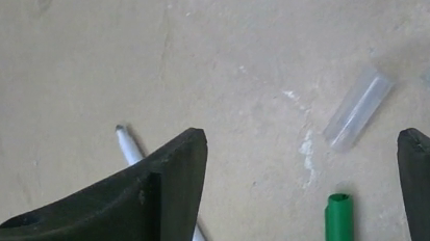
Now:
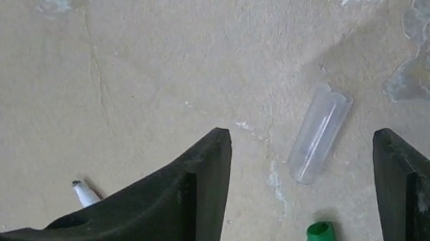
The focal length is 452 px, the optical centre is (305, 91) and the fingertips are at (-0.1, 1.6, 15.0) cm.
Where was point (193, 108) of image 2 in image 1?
[246, 73]
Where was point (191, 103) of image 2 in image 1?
[245, 68]
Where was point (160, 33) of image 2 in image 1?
[232, 2]
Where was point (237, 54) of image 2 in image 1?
[298, 30]
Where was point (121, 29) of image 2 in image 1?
out of view
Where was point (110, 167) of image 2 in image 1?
[155, 118]
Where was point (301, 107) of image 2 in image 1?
[346, 84]
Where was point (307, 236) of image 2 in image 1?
[326, 205]
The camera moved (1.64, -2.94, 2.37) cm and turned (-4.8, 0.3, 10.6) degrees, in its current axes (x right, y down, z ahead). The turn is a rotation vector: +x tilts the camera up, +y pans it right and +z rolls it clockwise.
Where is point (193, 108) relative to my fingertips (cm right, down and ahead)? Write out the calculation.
Same point in image 1: (246, 73)
Lens distortion: small
Without the rotation = (246, 73) rotated by (4.8, -0.3, -10.6) degrees = (237, 47)
Disparity in y = 47 - 108 = -61 px
Pixels from centre = 47 - 91 = -44 px
Depth = (focal length × move down - pixels from centre × move ahead) / disparity = (452 × (-2.94) - (-44) × 2.37) / (-61) = (-1328.88 - (-104.28)) / (-61) = -1224.6 / (-61) = 20.1 cm
Right of the camera = (x - centre x) × depth / focal length = (193 - 305) × 20.1 / 452 = -5.0 cm
Down from the camera = (y - centre y) × depth / focal length = (108 - 91) × 20.1 / 452 = 0.8 cm
Offset = (right, down, depth) - fingertips = (-5.0, 0.8, 20.1) - (-0.1, 1.6, 15.0) = (-4.9, -0.8, 5.1) cm
Is that point where the fingertips would close? no
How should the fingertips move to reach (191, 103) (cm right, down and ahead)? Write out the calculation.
Same point in image 1: (245, 68)
Lens distortion: small
Without the rotation = (245, 68) rotated by (4.8, -0.3, -10.6) degrees = (235, 42)
Disparity in y = 42 - 103 = -61 px
Pixels from centre = 42 - 91 = -49 px
Depth = (focal length × move down - pixels from centre × move ahead) / disparity = (452 × (-2.94) - (-49) × 2.37) / (-61) = (-1328.88 - (-116.13)) / (-61) = -1212.75 / (-61) = 19.9 cm
Right of the camera = (x - centre x) × depth / focal length = (191 - 305) × 19.9 / 452 = -5.0 cm
Down from the camera = (y - centre y) × depth / focal length = (103 - 91) × 19.9 / 452 = 0.5 cm
Offset = (right, down, depth) - fingertips = (-5.0, 0.5, 19.9) - (-0.1, 1.6, 15.0) = (-4.9, -1.1, 4.9) cm
Is that point where the fingertips would close? no
